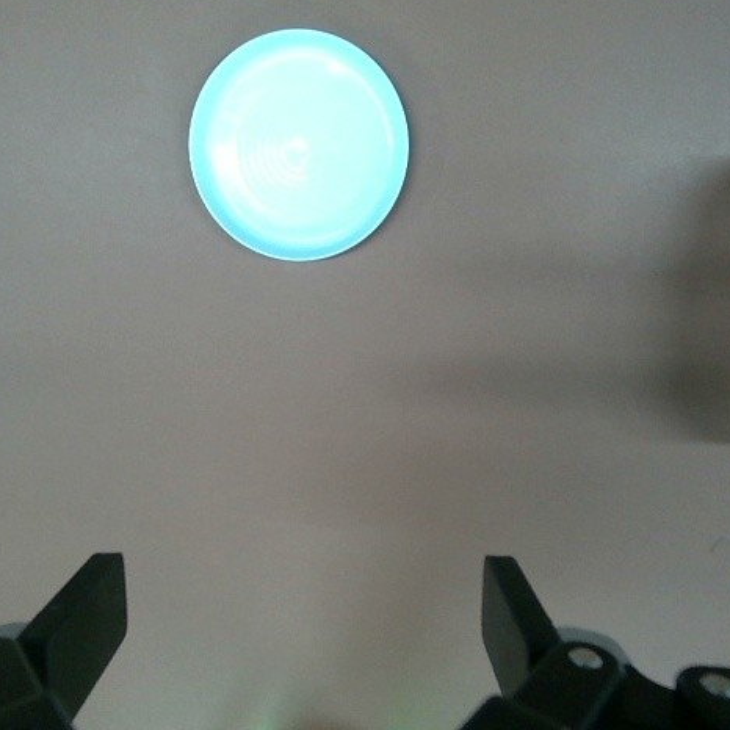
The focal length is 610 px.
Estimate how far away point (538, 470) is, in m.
0.588
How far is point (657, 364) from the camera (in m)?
0.554
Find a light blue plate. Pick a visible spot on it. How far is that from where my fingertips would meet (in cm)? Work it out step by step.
Where the fingertips would meet: at (303, 590), depth ≈ 16.4 cm
Light blue plate: at (299, 135), depth ≈ 51.9 cm
Ahead = object depth − fingertip depth = 51.9 − 16.4 = 35.5 cm
Right of the fingertips ≈ -2.5 cm
Down from the fingertips ≈ -25.5 cm
Total distance = √(ahead² + right² + down²) = √(35.5² + (-2.5)² + (-25.5)²) = 43.8 cm
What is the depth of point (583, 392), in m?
0.565
